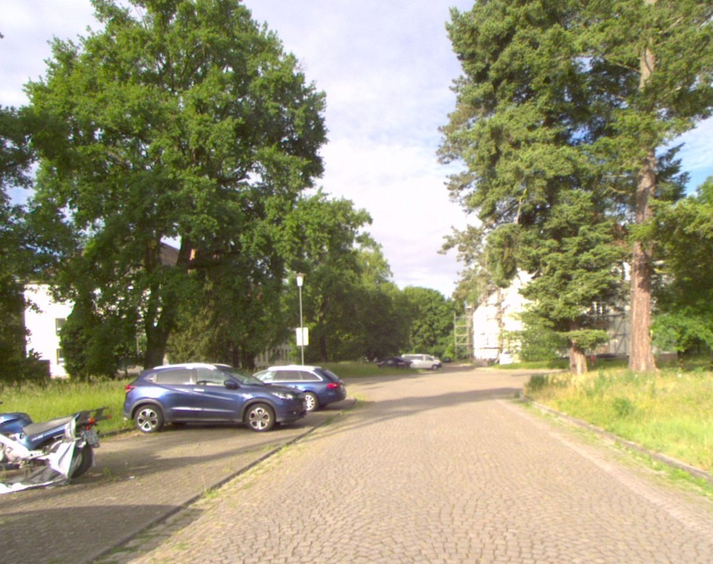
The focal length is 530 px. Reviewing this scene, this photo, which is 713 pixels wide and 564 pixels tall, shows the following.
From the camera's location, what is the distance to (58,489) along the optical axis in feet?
22.8

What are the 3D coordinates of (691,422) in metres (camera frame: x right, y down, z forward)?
(5.96, 2.45, 8.52)

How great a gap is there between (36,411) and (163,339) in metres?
22.7

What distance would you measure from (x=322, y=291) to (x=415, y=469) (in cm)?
5820

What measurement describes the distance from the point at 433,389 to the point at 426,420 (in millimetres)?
12031

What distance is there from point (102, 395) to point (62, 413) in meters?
3.35

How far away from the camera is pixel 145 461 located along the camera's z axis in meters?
9.52

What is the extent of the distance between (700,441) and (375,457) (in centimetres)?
501

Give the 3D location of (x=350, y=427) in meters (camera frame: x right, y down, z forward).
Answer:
(-0.12, 3.69, 13.03)

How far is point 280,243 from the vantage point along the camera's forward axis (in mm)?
32543

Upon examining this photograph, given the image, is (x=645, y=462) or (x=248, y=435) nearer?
(x=645, y=462)

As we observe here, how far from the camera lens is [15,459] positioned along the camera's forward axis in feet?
23.8

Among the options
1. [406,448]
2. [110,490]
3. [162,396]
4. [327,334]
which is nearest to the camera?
[110,490]

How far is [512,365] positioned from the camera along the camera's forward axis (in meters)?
50.4

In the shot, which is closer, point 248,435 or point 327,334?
point 248,435

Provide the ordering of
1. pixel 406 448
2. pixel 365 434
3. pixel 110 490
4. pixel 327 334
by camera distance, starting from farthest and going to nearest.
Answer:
pixel 327 334 → pixel 365 434 → pixel 406 448 → pixel 110 490

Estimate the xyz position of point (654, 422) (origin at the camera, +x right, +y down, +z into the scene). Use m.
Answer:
(5.51, 2.56, 8.91)

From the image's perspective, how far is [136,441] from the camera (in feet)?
39.4

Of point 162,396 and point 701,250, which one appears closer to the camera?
point 162,396

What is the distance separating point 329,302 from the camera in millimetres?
71659

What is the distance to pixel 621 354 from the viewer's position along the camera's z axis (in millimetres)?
54576

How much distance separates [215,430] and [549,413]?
892cm

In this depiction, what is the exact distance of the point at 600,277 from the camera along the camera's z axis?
21542 millimetres
